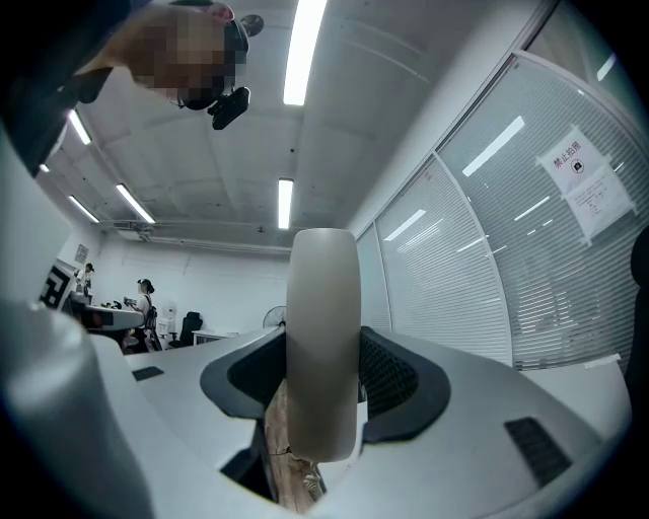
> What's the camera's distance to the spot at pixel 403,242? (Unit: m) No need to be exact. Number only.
1.4
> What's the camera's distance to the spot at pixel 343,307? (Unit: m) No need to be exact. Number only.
0.1
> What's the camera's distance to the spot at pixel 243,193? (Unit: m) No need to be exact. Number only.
3.0
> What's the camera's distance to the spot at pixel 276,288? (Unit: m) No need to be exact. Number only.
3.5
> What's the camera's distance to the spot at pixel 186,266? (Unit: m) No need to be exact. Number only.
3.1
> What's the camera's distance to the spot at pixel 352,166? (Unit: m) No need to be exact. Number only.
2.4
